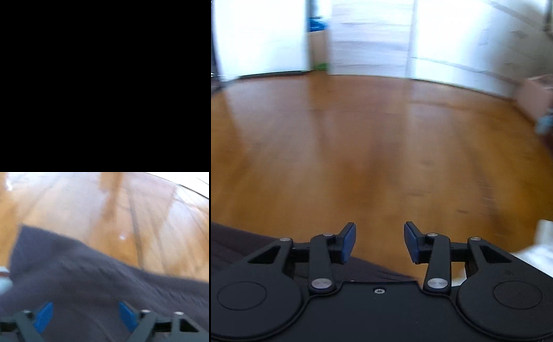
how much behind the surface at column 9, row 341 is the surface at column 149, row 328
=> 1.0 inches
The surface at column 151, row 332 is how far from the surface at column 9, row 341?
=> 3.1 inches
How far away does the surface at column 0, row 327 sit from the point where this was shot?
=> 2.7 inches
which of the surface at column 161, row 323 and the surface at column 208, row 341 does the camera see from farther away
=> the surface at column 161, row 323
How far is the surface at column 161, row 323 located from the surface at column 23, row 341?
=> 3.3 inches
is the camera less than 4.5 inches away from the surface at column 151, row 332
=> yes
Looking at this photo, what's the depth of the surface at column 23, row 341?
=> 2.4 inches
